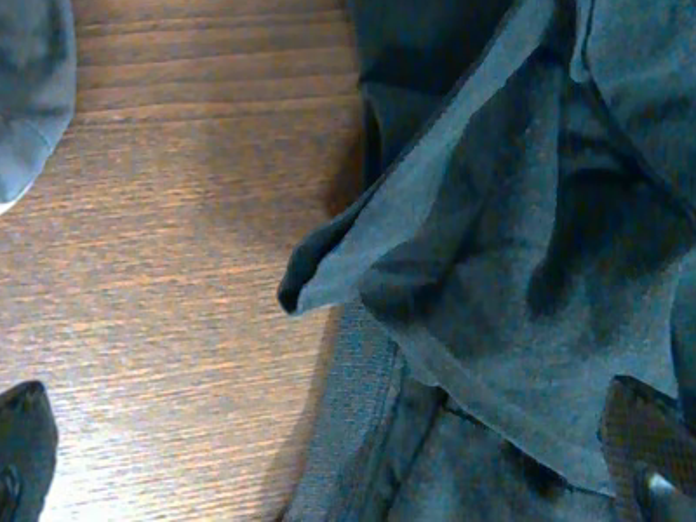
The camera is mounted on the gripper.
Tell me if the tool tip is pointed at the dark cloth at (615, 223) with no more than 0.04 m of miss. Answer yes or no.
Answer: No
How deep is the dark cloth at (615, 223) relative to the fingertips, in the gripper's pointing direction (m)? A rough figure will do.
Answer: About 0.07 m.
